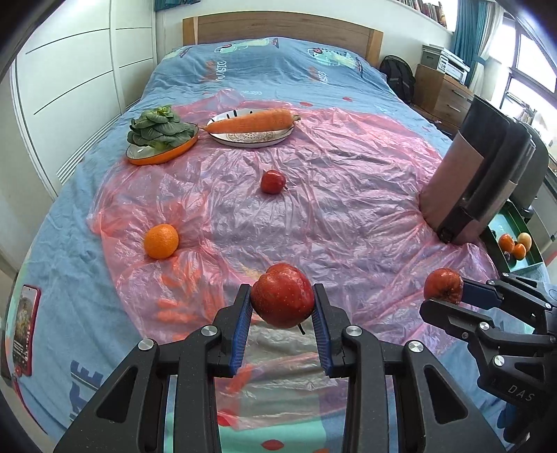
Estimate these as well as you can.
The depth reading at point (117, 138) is 42.7 cm.
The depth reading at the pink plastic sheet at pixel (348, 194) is 30.6 cm.
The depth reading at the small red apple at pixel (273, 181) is 29.0 cm.
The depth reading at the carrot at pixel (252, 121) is 38.6 cm.
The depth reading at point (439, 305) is 10.1 cm.
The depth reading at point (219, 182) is 30.2 cm.
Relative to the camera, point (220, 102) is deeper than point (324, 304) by 38.5 cm.
